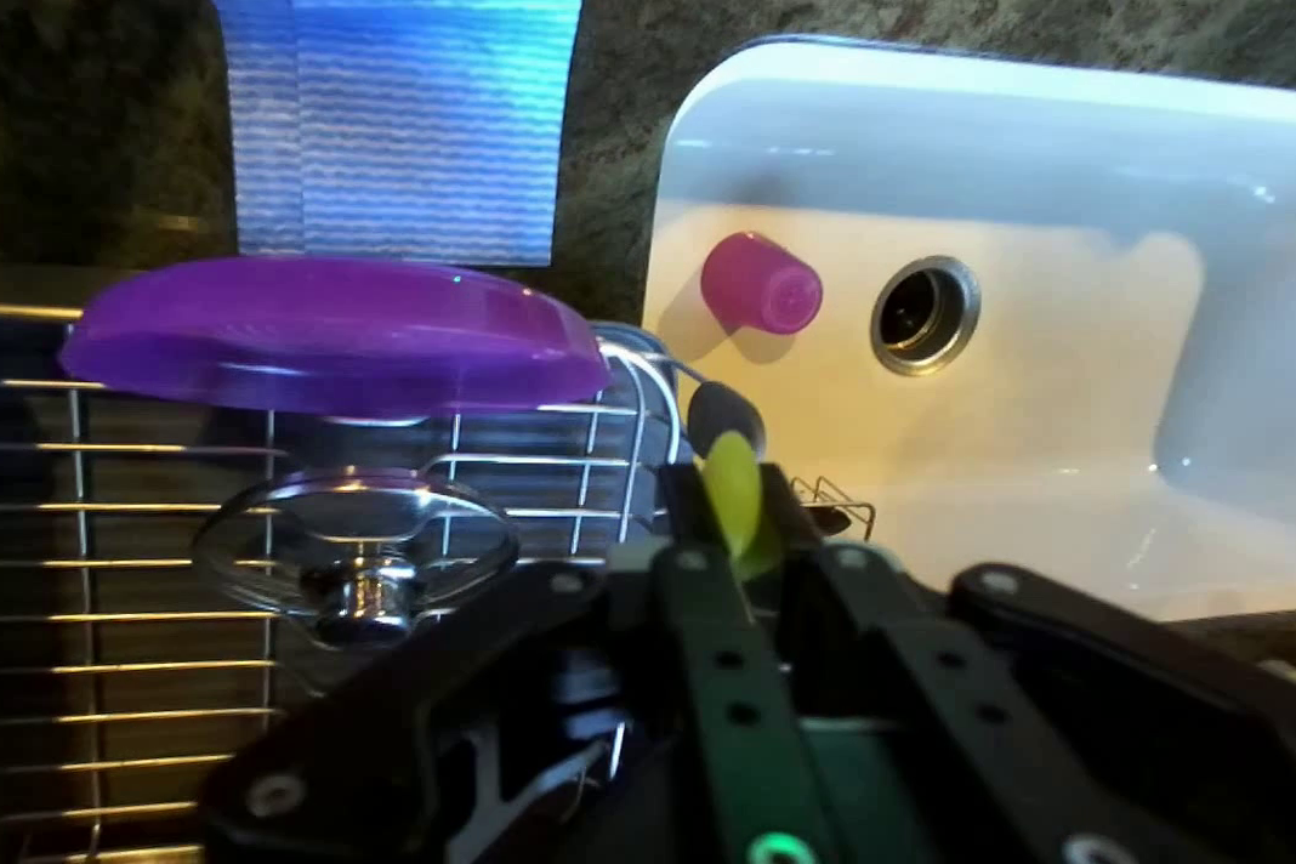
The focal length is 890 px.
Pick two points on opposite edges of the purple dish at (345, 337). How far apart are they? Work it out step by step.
Actual size: about 15.6 cm
Edges: (79, 320), (598, 353)
Size in the image = sqrt((598 - 79)^2 + (353 - 320)^2) = 520 px
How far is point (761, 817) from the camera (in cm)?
7.2
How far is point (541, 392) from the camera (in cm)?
32.8
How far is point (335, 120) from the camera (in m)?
0.427
